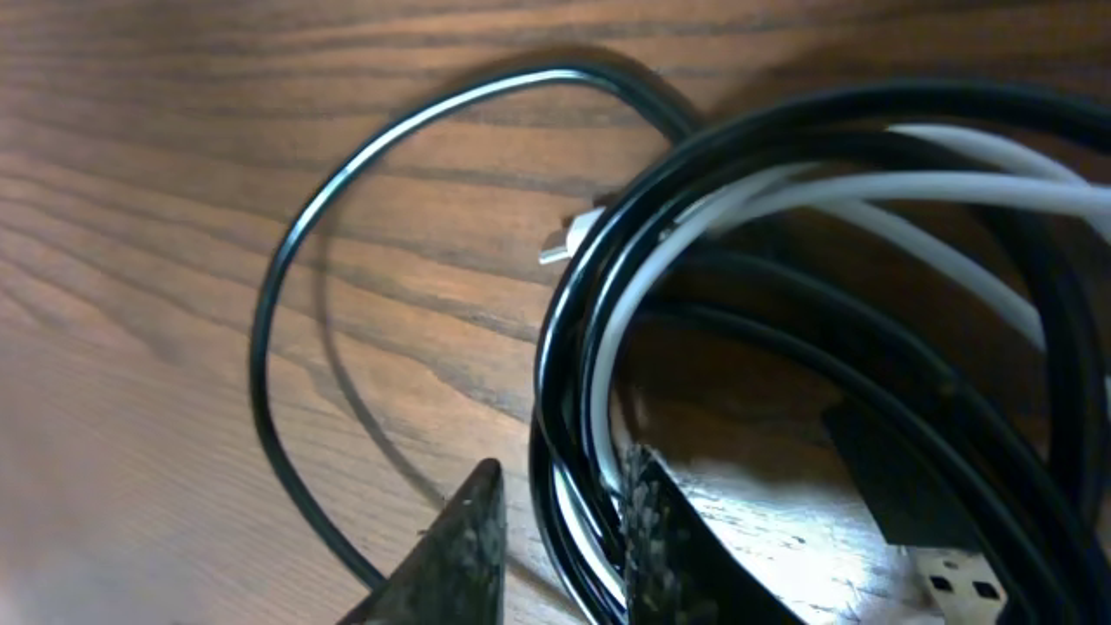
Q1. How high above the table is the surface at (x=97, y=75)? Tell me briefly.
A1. Its height is 0.000 metres.

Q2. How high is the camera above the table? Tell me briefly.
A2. It's 0.095 metres up.

